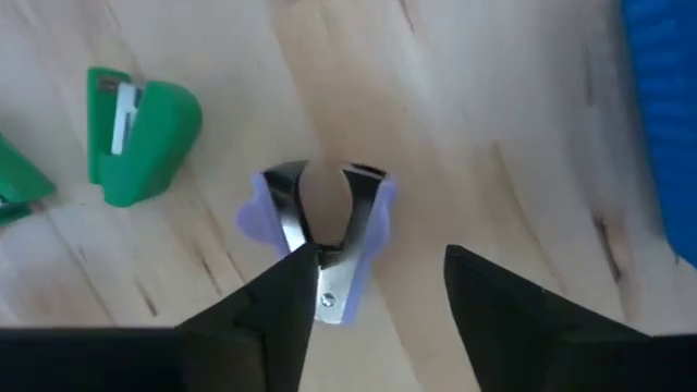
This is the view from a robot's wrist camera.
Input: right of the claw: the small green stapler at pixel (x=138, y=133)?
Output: No.
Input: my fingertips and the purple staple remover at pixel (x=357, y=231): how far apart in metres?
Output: Approximately 0.012 m.
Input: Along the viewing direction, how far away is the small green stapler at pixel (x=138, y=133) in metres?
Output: Approximately 0.100 m.
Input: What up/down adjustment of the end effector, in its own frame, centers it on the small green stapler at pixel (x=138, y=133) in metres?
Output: Up 0.038 m.
